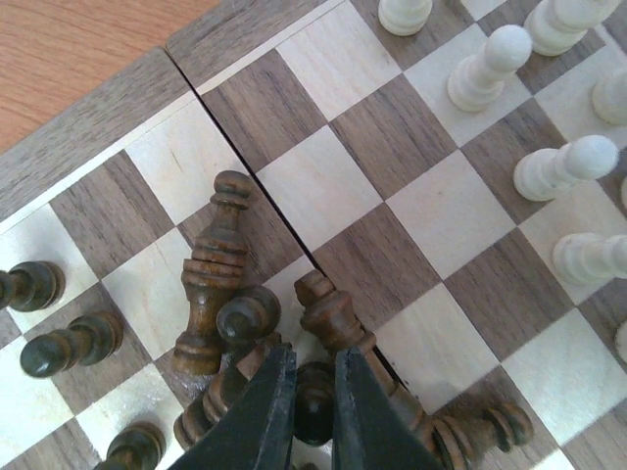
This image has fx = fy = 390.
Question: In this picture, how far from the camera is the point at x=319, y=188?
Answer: Approximately 12.1 cm.

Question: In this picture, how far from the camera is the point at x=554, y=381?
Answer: Approximately 11.6 cm.

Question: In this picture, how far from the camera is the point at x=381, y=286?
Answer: Approximately 11.9 cm.

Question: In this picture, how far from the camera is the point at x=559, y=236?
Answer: Approximately 11.9 cm.

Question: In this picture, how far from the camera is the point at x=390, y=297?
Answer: Approximately 11.8 cm.

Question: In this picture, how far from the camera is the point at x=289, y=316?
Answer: Approximately 11.8 cm.

